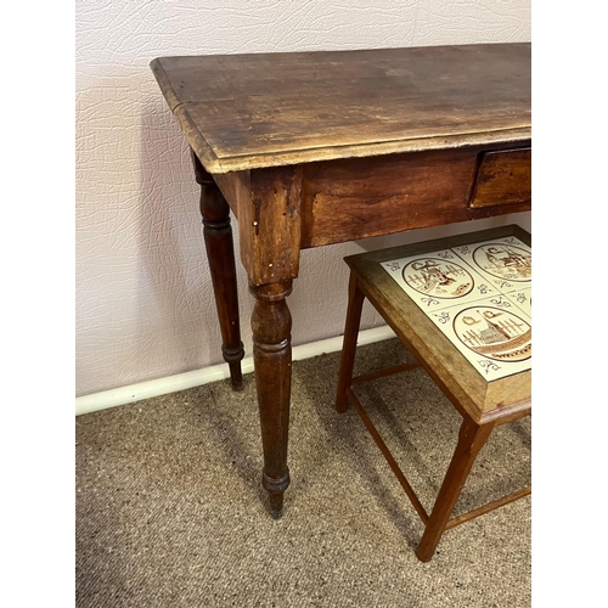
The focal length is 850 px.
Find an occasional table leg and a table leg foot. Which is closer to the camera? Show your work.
Occasional table leg: at (221, 269), depth ≈ 226.6 cm
Table leg foot: at (274, 383), depth ≈ 189.8 cm
Comparison: 189.8 < 226.6
Answer: table leg foot
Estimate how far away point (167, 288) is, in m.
2.44
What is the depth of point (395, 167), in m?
1.71
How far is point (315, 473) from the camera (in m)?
2.40
